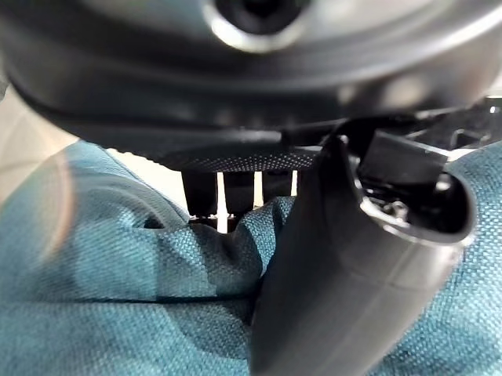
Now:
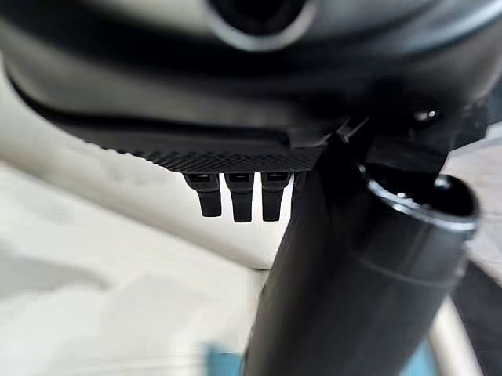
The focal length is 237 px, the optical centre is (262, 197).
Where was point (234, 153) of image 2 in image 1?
on the gripper
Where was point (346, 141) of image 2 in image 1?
on the gripper
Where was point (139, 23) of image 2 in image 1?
on the gripper
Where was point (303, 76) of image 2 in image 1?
on the gripper
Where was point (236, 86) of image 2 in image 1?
on the gripper
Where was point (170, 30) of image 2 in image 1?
on the gripper
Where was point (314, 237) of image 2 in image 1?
on the gripper
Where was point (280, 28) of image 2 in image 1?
on the gripper
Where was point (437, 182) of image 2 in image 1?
on the gripper
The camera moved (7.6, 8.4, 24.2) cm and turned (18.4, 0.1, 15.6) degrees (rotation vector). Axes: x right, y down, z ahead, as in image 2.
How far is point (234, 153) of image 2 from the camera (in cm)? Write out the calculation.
Same point in image 1: it moves with the camera, so can't triangulate
Depth by eye: about 7.2 cm
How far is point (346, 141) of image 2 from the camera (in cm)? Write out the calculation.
Same point in image 1: it moves with the camera, so can't triangulate
Depth by eye: about 5.9 cm
